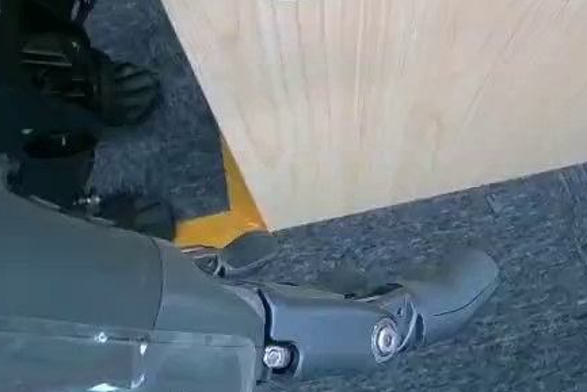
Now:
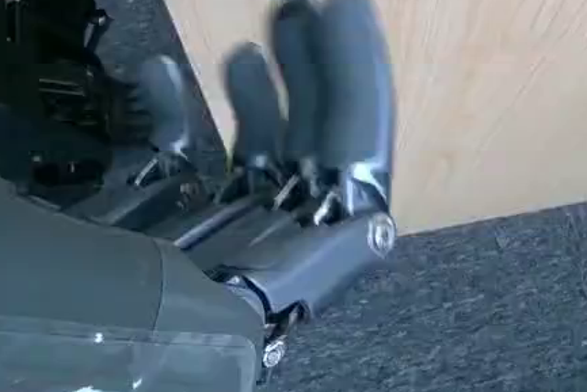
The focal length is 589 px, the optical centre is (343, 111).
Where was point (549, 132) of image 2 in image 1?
[537, 92]
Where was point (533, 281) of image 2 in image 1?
[528, 244]
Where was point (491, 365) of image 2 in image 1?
[488, 328]
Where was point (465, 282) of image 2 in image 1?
[460, 248]
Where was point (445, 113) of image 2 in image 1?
[431, 74]
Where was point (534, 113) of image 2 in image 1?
[520, 72]
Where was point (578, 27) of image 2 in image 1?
out of view
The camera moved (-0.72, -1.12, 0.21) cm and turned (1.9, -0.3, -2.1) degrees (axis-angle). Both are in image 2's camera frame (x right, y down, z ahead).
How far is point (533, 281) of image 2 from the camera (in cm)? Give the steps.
Same point in image 1: (528, 244)
Lens distortion: small
Without the rotation = (528, 244) rotated by (-1.9, 0.3, 2.1) degrees = (528, 272)
Disparity in y = 272 - 281 = -9 px, too small to triangulate
Depth by eye: about 72.4 cm
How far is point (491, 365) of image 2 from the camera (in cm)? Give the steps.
Same point in image 1: (488, 328)
Lens distortion: small
Without the rotation = (488, 328) rotated by (-1.9, 0.3, 2.1) degrees = (485, 356)
Disparity in y = 356 - 365 = -9 px, too small to triangulate
Depth by eye: about 68.9 cm
